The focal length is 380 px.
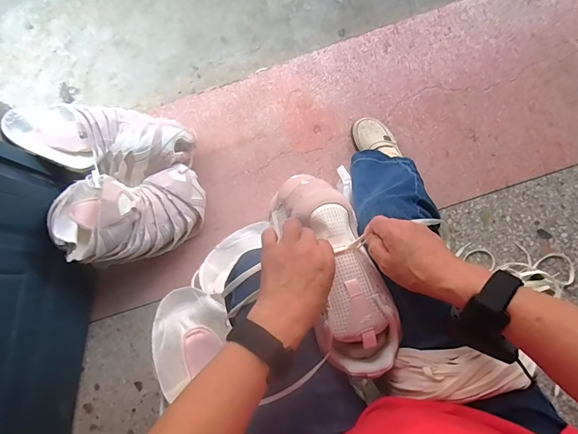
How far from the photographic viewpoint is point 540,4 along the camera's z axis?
104.5 centimetres

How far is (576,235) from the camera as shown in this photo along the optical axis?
88.5cm

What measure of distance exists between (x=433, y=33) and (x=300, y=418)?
3.343 feet

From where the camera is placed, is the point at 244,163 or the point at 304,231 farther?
the point at 244,163

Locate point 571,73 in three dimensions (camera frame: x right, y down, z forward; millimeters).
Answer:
(717, -366, 976)

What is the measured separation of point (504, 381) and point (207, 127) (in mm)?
865

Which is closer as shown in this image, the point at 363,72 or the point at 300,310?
the point at 300,310

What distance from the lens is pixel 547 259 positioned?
2.891 feet

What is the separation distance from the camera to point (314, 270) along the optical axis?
1.248ft

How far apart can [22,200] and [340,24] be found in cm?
91.3

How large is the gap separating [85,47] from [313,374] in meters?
1.296

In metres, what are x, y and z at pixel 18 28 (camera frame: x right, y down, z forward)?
(-0.947, -0.659, 1.343)

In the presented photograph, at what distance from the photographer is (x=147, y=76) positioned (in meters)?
1.153

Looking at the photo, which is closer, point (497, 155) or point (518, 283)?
point (518, 283)

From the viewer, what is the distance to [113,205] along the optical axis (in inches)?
31.80

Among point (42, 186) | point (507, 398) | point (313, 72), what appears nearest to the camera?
point (507, 398)

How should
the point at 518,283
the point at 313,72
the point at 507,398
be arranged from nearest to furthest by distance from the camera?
the point at 518,283, the point at 507,398, the point at 313,72

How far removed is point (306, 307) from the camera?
0.365 m

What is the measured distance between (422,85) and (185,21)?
749 mm

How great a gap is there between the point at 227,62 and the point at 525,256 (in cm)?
93.1

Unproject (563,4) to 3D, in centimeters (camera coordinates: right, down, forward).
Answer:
(74.6, -57.7, 104.1)

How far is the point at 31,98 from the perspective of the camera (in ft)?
3.959

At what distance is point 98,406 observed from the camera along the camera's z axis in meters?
0.920
